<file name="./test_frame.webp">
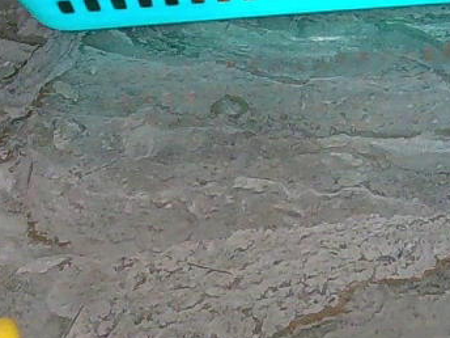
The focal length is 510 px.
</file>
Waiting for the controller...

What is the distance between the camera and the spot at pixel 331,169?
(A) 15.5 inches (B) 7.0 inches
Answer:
(B)
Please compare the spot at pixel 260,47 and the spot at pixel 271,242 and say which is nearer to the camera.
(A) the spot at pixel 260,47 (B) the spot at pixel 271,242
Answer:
(B)
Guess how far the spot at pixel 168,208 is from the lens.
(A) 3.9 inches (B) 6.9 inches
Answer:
(B)
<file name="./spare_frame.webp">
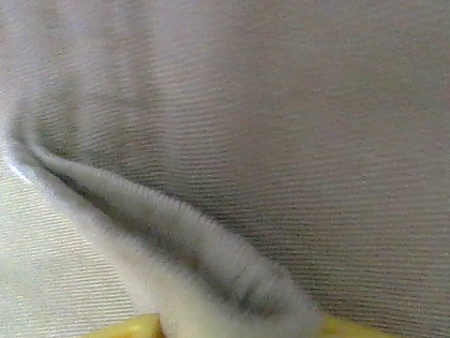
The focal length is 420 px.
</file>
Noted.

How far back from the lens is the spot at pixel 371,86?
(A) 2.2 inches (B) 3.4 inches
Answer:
(B)
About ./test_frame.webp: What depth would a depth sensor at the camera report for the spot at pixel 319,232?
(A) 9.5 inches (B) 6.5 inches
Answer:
(B)
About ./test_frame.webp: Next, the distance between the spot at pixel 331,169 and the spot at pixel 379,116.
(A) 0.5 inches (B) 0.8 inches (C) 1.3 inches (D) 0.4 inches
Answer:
(C)
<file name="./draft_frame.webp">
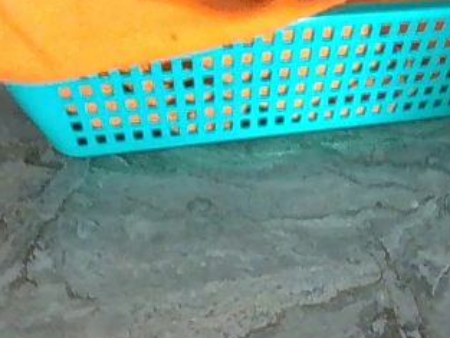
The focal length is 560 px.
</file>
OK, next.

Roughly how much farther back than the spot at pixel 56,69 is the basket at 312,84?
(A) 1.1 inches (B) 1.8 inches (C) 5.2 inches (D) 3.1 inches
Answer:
(D)
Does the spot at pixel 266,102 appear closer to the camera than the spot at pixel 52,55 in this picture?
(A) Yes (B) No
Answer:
(B)
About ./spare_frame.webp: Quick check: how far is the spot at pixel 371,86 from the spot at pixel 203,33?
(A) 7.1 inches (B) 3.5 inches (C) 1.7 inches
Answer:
(C)
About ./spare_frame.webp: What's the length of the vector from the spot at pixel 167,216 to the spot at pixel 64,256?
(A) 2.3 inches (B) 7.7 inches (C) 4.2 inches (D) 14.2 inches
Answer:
(A)
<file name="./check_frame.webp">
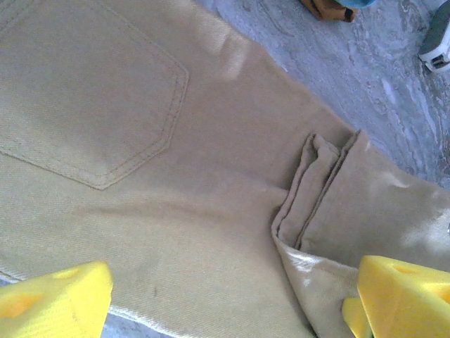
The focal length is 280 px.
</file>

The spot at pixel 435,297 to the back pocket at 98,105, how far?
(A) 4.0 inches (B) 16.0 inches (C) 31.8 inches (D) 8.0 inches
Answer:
(D)
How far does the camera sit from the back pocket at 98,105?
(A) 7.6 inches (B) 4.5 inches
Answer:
(A)
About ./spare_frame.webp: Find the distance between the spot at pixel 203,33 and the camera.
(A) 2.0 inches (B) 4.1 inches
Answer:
(B)
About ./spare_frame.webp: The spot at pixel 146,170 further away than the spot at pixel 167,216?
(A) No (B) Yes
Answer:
(B)
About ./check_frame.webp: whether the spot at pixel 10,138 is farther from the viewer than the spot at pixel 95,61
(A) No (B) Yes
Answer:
(A)
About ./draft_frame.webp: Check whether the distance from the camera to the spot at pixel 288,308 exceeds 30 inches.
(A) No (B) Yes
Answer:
(A)
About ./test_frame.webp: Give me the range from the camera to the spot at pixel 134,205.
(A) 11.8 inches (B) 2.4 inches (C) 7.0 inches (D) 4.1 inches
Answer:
(C)
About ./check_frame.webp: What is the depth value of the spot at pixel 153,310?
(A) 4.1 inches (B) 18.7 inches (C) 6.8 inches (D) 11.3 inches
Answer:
(C)
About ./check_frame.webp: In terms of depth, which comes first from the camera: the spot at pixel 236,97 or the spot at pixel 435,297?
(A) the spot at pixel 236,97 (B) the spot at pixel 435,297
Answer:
(B)
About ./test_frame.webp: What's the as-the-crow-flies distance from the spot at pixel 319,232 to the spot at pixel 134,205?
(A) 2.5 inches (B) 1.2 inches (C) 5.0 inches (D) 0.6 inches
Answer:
(A)
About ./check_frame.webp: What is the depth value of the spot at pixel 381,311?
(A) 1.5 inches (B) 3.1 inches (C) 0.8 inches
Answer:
(B)
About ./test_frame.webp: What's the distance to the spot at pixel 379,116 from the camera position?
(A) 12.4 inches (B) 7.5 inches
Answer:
(B)
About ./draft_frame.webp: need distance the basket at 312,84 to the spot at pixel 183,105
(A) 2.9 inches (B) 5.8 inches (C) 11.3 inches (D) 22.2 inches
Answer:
(A)
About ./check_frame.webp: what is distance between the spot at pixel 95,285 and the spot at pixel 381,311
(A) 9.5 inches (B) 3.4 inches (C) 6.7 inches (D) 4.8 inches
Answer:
(B)
